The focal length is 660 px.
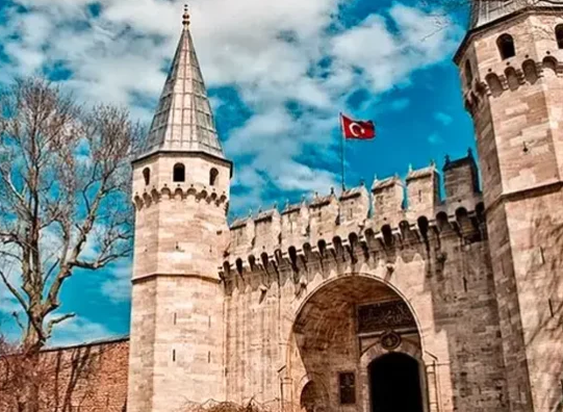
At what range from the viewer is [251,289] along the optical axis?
69.7 ft

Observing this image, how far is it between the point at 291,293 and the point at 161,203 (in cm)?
542

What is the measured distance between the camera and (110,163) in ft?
80.0

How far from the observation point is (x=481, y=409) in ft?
52.2

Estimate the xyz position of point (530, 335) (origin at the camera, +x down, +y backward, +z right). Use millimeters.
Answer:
(2769, -14353, 5307)

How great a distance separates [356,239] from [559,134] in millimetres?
6156

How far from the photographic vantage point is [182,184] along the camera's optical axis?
72.7ft

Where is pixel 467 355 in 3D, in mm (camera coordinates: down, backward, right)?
(3658, -16398, 4554)

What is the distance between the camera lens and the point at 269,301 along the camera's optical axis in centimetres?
2072

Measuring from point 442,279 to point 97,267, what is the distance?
42.5 ft

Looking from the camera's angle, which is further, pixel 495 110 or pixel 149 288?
pixel 149 288

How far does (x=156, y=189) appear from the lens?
22167 millimetres

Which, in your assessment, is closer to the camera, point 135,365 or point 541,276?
point 541,276

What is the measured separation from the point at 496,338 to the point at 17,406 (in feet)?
53.5

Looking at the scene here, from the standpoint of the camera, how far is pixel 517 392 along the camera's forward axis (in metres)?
14.6

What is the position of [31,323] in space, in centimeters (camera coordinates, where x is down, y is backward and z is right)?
(410, -2292, -874)

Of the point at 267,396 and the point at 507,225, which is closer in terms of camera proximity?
the point at 507,225

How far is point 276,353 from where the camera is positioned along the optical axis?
19.9m

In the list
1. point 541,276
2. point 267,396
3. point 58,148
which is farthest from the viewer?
point 58,148

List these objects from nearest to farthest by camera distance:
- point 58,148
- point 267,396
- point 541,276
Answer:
point 541,276
point 267,396
point 58,148

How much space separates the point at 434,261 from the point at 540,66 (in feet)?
18.1

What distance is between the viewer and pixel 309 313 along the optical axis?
20.3m

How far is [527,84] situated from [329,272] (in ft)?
24.6
